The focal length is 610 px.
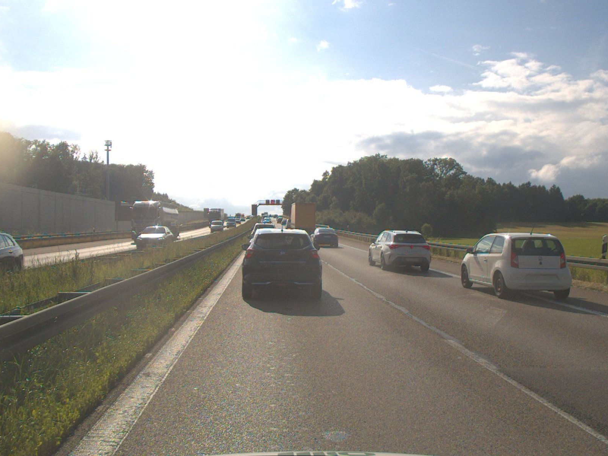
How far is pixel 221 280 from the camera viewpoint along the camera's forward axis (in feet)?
57.8

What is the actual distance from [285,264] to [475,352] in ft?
18.7

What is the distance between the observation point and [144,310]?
9201 mm

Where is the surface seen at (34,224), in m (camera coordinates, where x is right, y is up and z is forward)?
(-28.91, 0.32, 65.46)

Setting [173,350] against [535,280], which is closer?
[173,350]

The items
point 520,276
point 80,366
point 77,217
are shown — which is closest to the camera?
point 80,366

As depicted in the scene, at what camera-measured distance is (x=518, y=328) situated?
9.76 m

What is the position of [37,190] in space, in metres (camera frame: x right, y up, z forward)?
(-29.01, 3.87, 66.23)

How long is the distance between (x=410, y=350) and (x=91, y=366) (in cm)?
389

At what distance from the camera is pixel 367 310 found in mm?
11527

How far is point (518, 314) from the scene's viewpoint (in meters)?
11.4

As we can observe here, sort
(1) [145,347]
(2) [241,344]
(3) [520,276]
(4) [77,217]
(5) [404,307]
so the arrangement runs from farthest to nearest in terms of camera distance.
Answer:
(4) [77,217] → (3) [520,276] → (5) [404,307] → (2) [241,344] → (1) [145,347]

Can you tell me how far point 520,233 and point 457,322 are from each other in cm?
502

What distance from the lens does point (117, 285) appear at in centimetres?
936

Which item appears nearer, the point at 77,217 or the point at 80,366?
the point at 80,366

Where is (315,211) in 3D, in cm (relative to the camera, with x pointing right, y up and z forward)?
(137, 199, 7605)

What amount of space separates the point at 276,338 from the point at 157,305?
2069 millimetres

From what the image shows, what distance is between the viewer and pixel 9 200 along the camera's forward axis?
193 ft

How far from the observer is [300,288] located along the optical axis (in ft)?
42.7

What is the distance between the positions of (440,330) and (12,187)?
59036mm

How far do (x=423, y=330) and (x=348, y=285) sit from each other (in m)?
6.91

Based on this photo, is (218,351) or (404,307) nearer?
(218,351)

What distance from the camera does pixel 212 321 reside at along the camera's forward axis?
999cm
